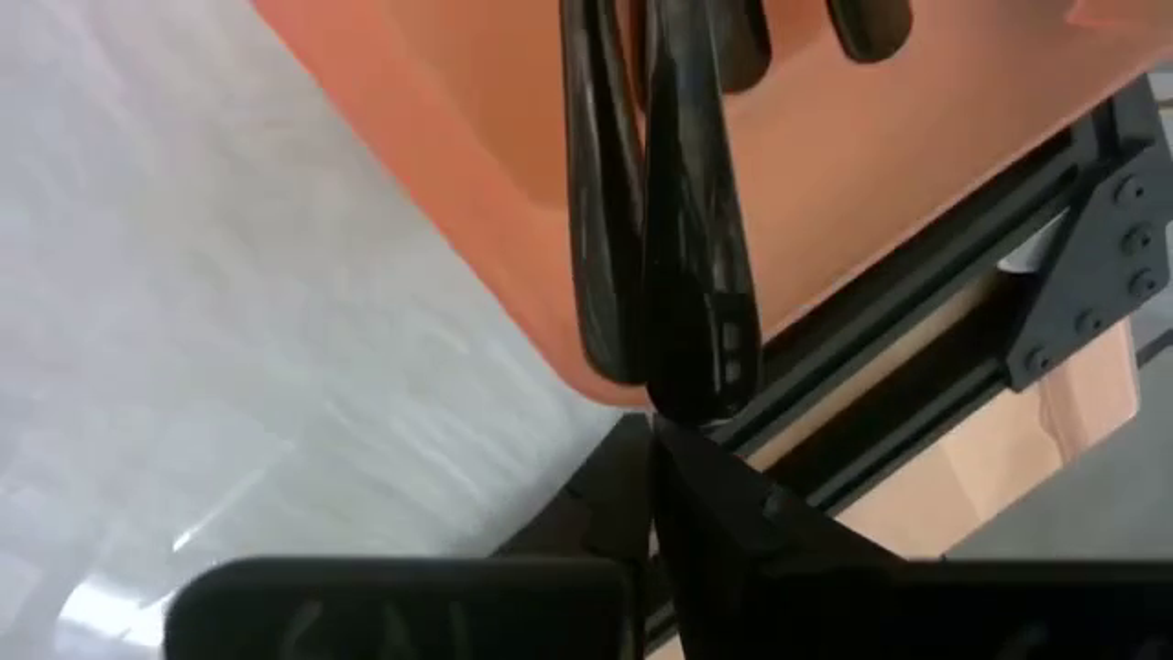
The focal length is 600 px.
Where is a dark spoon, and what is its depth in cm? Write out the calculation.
Pixel: (702, 327)
Opposite edges: (646, 213), (740, 210)
Size in pixels = sqrt((740 - 646)^2 + (213 - 210)^2) = 94 px
Physical size ≈ 1.3 cm
Distance from the camera = focal length * physical size / size in pixels = 600 * 1.3 / 94 = 8.3 cm
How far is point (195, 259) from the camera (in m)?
0.130
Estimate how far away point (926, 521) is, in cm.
26.9
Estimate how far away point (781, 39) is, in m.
0.137
